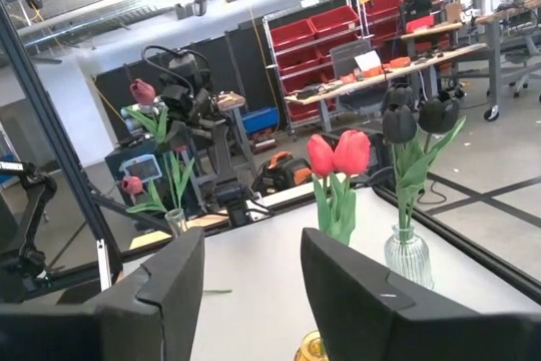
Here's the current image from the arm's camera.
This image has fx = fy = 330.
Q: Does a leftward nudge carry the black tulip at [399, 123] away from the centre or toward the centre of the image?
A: toward the centre
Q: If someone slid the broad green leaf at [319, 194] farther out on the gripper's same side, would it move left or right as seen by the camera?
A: right
